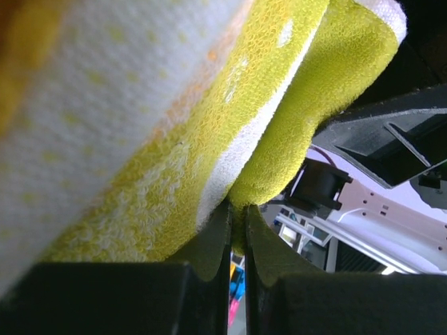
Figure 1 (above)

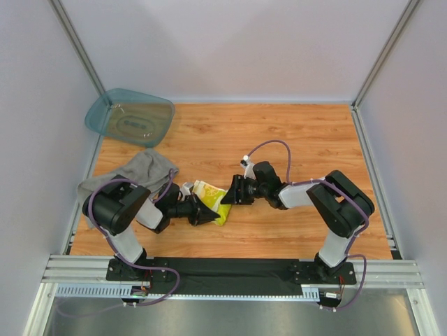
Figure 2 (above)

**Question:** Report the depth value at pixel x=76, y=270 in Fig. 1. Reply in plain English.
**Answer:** The camera's distance to pixel x=76, y=270 in Fig. 1 comes out to 35 mm.

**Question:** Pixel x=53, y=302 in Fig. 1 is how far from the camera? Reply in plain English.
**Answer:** In camera coordinates, pixel x=53, y=302 in Fig. 1 has a depth of 32 mm.

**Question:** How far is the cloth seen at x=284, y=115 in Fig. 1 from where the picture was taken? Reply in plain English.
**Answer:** Along the camera's viewing axis, the cloth seen at x=284, y=115 in Fig. 1 is 133 mm out.

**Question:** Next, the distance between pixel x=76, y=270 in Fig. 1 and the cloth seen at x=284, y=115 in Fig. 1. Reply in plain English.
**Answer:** The vector from pixel x=76, y=270 in Fig. 1 to the cloth seen at x=284, y=115 in Fig. 1 has a length of 112 mm.

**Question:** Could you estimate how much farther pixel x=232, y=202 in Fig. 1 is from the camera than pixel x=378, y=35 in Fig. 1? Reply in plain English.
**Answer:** Relative to the camera, pixel x=232, y=202 in Fig. 1 is deeper than pixel x=378, y=35 in Fig. 1 by 33 mm.

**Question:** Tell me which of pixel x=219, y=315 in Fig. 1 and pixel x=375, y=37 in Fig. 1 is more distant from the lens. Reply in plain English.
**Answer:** From the camera's viewpoint, the farther of pixel x=219, y=315 in Fig. 1 and pixel x=375, y=37 in Fig. 1 is pixel x=375, y=37 in Fig. 1.

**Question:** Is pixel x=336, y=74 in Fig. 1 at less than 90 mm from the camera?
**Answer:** no

